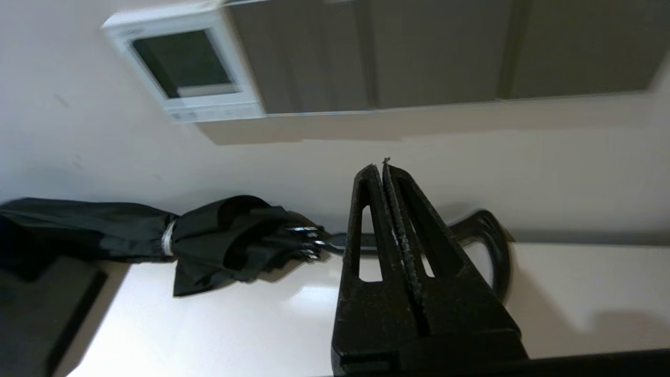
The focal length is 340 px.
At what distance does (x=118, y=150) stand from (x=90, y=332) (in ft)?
0.712

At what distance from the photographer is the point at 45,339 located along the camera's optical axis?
37.7 centimetres

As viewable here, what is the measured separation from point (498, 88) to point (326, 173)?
173 millimetres

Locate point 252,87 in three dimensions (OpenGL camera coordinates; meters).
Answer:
(-0.062, 0.076, -0.246)

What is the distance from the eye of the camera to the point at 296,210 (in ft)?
1.319

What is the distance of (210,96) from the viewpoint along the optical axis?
259mm

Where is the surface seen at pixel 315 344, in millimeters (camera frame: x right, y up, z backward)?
(-21, -151, -331)

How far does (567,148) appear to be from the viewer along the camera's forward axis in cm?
25.6

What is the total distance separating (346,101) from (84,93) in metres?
0.247

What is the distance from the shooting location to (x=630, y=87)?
7.89 inches

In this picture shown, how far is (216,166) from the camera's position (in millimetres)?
362

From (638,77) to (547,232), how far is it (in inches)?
7.33

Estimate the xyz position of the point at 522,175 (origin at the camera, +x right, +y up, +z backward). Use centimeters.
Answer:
(15.9, 1.3, -28.9)

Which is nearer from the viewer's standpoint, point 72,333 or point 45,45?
point 45,45

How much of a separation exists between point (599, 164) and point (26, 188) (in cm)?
69.7

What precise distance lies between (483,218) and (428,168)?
0.073m

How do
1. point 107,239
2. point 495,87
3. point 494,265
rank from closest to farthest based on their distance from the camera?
point 495,87 → point 494,265 → point 107,239

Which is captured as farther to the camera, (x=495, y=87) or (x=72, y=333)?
(x=72, y=333)

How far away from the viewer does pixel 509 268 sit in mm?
304

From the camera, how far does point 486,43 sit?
7.61 inches

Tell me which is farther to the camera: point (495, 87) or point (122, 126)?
point (122, 126)

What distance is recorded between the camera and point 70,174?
0.429 m

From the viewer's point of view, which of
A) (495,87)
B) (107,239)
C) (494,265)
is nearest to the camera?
(495,87)
